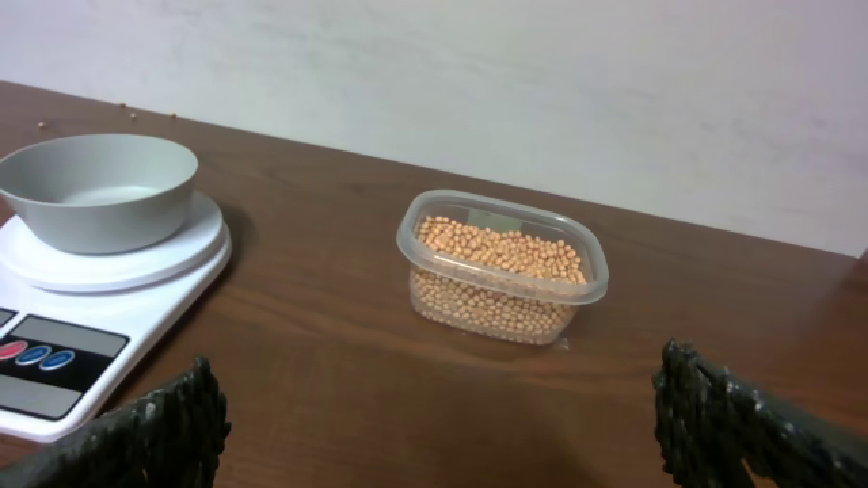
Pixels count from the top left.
1. How far must the jaws travel forward to reach the level of the white bowl at (95, 187) in m?
Looks like 0.263m.
2. How far must the jaws travel forward to reach the level of the white scale at (82, 340) in m?
Looks like 0.137m.
3. Should the TCP slide left or right to align with the white scale at (82, 340)?
Hmm, left.
